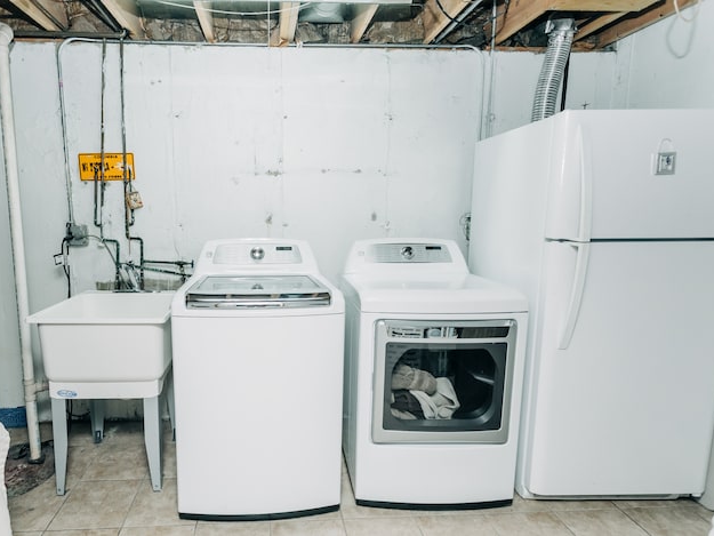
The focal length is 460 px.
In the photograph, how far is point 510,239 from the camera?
6.99ft

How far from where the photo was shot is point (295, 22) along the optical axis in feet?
7.55

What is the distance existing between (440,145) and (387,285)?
1.06 meters

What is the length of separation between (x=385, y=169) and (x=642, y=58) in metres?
1.53

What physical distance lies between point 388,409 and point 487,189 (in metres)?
1.25

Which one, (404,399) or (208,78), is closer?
(404,399)

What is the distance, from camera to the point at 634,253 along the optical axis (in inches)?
71.4

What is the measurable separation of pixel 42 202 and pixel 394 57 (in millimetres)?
2114

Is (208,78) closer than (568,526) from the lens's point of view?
No

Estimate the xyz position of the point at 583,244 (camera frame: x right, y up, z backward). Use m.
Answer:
(0.87, 0.09, -1.76)

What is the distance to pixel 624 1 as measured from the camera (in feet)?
6.60

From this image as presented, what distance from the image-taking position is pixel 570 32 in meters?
2.23

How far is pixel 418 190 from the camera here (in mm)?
2677

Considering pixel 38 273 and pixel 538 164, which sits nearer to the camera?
pixel 538 164

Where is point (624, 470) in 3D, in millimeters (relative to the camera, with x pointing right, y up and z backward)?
(1144, -866, -1953)

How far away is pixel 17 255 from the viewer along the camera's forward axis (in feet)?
7.25

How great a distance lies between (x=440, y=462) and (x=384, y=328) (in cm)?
63

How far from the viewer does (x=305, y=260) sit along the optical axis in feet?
7.43

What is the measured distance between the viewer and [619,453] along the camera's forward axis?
1.94 m

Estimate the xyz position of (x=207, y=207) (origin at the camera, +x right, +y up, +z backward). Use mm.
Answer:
(-848, 343, -2577)

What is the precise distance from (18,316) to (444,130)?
2525mm
